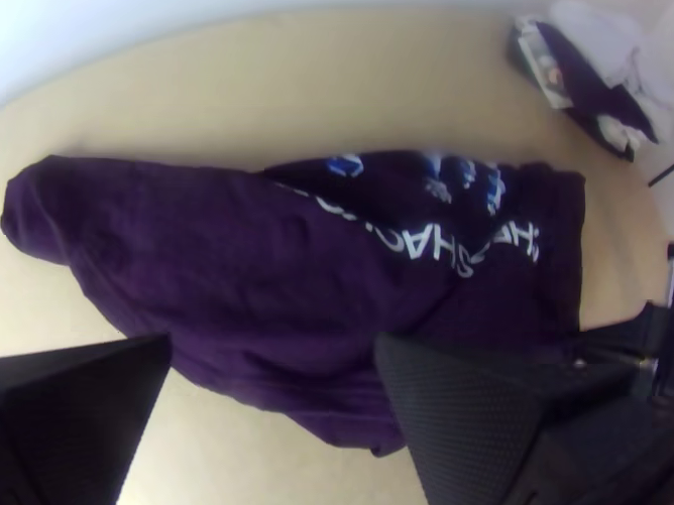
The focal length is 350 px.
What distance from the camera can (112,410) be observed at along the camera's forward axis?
0.062 m

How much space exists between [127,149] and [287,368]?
0.256m

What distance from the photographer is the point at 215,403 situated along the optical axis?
231mm

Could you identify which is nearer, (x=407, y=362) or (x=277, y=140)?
(x=407, y=362)

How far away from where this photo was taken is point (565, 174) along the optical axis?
31.8 centimetres

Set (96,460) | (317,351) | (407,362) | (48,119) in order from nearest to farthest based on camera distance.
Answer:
(96,460) < (407,362) < (317,351) < (48,119)

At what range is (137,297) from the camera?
20.5cm

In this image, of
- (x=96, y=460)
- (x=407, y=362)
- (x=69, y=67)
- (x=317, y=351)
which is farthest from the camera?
(x=69, y=67)

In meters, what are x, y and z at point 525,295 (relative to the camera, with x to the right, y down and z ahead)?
(0.139, 0.030, 0.227)

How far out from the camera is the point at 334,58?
37.1cm

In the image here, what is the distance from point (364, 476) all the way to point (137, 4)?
2.040 feet

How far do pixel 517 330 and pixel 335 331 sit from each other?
13.0 centimetres

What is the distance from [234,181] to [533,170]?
0.288 metres

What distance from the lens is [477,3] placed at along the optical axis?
0.602 metres

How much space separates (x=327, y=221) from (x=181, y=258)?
0.100 metres

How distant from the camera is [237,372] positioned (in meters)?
0.202

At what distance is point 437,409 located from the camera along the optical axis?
3.07 inches

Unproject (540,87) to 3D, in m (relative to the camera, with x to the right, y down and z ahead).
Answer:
(0.338, -0.257, 0.442)

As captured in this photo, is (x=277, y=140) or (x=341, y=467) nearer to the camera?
(x=341, y=467)

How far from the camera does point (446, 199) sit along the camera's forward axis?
0.844 feet

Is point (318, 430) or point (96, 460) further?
point (318, 430)

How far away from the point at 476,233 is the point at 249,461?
0.244 metres

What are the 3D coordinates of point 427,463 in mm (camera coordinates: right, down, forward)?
(27, 56, 80)
